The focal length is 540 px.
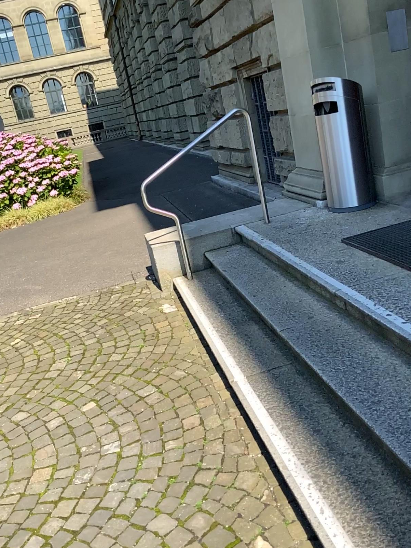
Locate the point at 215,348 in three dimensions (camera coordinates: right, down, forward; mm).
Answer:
(59, 448, 3317)

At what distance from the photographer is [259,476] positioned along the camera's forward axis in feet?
7.33

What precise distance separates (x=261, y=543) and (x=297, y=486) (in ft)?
0.77

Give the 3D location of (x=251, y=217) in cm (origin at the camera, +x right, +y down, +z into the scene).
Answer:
(42, -51, 493)

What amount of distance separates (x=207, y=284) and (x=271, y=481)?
2.20 metres

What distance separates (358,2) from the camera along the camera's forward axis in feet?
13.5

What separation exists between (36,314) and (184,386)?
2.18m

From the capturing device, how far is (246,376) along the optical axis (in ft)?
9.28

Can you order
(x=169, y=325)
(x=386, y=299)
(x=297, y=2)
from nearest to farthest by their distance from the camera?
(x=386, y=299), (x=169, y=325), (x=297, y=2)

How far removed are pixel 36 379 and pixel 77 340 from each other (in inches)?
22.2

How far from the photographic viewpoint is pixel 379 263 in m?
3.07

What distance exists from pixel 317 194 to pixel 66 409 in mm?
2910

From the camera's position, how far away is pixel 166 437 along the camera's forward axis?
2.65m

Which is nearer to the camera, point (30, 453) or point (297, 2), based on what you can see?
point (30, 453)

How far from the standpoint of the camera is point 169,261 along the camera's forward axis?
15.5 ft

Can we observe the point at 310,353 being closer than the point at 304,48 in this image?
Yes

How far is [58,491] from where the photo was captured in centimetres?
242

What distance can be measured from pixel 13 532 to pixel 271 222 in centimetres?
304

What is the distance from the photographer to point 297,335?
2.87 metres

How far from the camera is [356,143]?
14.6ft

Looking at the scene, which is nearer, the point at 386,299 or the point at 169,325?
the point at 386,299

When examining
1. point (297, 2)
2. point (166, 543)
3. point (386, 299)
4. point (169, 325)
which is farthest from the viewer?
point (297, 2)

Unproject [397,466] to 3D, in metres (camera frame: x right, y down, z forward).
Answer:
(0.69, 0.69, 2.01)
